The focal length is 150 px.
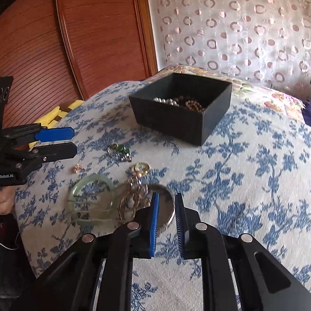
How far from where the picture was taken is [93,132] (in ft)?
0.90

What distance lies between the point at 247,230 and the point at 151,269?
0.334 ft

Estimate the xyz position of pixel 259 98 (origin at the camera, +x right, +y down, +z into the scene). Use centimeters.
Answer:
(74.3, -42.7, 81.2)

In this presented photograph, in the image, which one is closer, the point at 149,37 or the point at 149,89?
the point at 149,89

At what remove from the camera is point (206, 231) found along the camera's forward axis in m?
0.07

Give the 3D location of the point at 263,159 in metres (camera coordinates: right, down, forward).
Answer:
(0.148, 0.005, 0.162)

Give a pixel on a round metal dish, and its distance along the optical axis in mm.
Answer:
(165, 205), 151 mm

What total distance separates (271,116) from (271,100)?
895mm

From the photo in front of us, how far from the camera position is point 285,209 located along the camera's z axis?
111mm

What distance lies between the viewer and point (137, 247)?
0.07m

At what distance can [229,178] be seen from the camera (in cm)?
15.7

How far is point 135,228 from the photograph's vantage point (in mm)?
77

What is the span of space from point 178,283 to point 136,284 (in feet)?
0.13

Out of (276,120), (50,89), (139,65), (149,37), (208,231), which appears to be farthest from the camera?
(149,37)

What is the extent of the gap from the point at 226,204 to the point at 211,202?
0.053ft

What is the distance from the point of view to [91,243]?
2.54 inches

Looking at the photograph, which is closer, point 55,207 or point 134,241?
point 134,241

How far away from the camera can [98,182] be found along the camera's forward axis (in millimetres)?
188
